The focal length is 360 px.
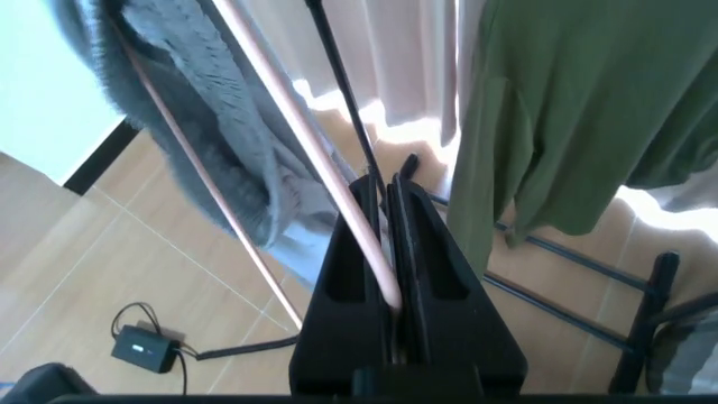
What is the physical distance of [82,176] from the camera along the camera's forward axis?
1.54 metres

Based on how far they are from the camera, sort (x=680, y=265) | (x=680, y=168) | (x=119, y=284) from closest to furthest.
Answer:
(x=680, y=168) < (x=680, y=265) < (x=119, y=284)

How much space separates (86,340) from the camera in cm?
125.0

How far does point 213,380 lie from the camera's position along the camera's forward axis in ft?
3.60

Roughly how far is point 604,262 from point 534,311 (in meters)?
0.21

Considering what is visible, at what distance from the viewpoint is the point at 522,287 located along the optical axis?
0.91 m

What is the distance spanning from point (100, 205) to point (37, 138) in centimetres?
36.0

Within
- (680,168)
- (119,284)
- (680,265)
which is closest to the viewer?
(680,168)

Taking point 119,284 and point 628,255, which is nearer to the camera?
point 628,255

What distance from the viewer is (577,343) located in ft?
2.78

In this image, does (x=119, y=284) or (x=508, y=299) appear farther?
(x=119, y=284)

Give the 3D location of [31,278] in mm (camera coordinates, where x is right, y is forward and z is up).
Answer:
(-1285, 1422, -307)

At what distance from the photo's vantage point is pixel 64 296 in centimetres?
134.8

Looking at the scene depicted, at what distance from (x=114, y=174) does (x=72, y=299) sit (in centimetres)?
51.1

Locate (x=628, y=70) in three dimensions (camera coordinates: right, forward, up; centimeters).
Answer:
(24.5, 32.7, 11.8)

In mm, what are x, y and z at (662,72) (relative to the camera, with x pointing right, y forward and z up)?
(273, 324, 115)

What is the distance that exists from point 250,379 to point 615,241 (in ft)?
3.48

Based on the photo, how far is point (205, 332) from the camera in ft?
3.81

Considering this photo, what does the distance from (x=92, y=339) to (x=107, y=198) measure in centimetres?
55.7

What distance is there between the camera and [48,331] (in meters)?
1.30

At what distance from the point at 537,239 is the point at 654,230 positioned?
274 millimetres

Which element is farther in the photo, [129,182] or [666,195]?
[129,182]

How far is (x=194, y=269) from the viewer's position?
125.8 cm
